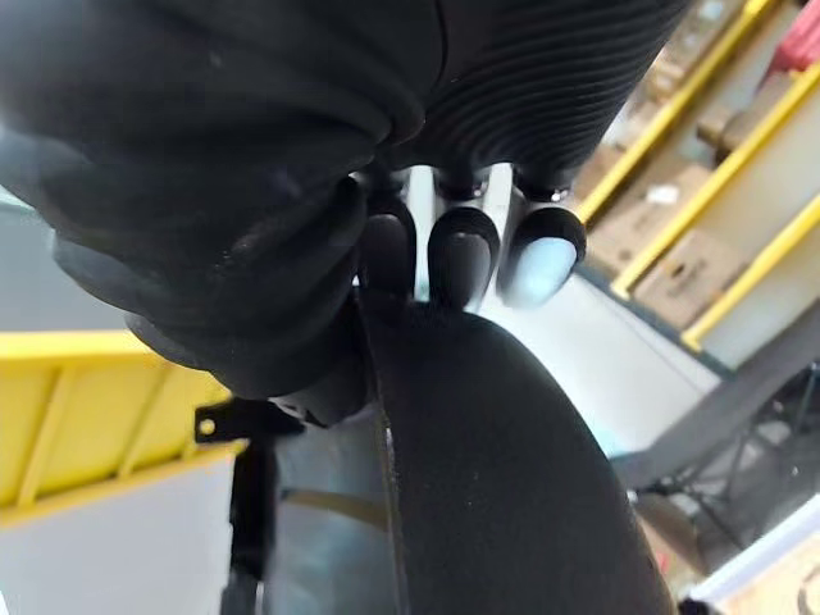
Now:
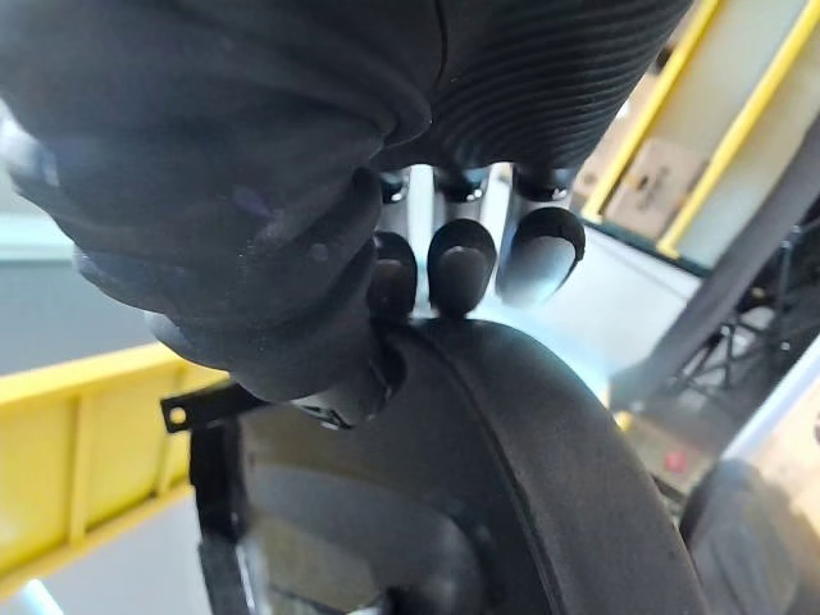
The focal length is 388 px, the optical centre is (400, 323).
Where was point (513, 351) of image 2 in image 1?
on the gripper
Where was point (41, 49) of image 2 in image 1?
on the gripper
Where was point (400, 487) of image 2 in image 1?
out of view
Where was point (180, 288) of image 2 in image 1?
on the gripper
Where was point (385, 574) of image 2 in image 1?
out of view
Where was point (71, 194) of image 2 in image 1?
on the gripper
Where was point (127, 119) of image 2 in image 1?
on the gripper
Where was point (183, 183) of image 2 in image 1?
on the gripper
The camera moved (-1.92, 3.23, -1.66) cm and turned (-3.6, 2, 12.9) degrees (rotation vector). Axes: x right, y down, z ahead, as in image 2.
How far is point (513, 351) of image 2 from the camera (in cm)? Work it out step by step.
Match in image 1: it moves with the camera, so can't triangulate
Depth by eye: about 10.7 cm
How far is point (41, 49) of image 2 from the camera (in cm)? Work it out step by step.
Match in image 1: it moves with the camera, so can't triangulate
Depth by eye: about 3.6 cm
